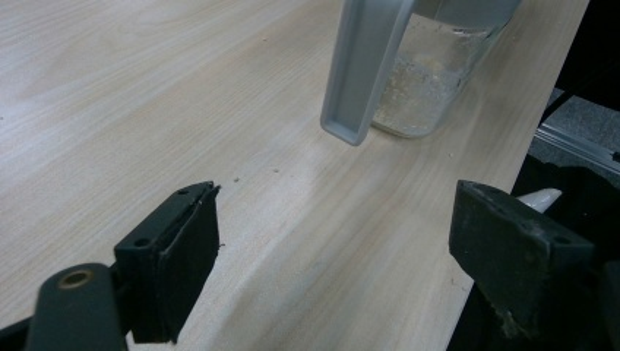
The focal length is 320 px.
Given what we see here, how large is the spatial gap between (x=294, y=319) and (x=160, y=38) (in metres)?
0.200

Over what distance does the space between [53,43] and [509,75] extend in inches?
12.28

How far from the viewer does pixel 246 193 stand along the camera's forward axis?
0.152 metres

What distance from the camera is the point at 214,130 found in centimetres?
17.2

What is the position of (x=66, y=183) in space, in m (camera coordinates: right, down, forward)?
(-0.113, 0.004, 0.146)

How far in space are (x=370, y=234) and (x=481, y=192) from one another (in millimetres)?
67

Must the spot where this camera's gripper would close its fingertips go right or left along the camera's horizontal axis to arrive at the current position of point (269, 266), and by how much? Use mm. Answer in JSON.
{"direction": "left", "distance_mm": 27}

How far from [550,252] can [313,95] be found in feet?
0.510

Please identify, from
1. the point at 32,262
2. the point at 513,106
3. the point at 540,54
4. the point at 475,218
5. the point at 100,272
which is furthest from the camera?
the point at 540,54

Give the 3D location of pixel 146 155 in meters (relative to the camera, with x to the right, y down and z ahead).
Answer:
(-0.082, -0.010, 0.159)

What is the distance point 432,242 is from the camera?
5.80 inches

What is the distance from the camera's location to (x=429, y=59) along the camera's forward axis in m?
0.137

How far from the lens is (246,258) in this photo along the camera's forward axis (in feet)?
0.440

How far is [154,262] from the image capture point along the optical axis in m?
0.061

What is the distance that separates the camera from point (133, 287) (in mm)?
62

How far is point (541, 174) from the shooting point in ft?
1.119

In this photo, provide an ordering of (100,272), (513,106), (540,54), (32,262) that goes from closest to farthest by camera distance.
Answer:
1. (100,272)
2. (32,262)
3. (513,106)
4. (540,54)

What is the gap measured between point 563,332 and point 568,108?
1.346 m

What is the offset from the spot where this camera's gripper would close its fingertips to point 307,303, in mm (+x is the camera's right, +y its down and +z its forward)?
(-11, 43, 13)

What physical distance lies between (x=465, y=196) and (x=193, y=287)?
0.077m

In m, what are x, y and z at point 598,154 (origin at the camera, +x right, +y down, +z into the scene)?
(0.898, -0.067, 0.981)

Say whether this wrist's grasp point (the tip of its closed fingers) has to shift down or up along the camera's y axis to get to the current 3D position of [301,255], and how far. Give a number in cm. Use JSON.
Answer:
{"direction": "down", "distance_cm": 2.7}

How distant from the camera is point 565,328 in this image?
0.065 m

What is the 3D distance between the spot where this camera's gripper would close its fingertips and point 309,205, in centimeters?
4.0

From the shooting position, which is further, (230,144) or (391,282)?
(230,144)

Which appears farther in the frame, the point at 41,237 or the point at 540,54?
the point at 540,54

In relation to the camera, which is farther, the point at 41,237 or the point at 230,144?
the point at 230,144
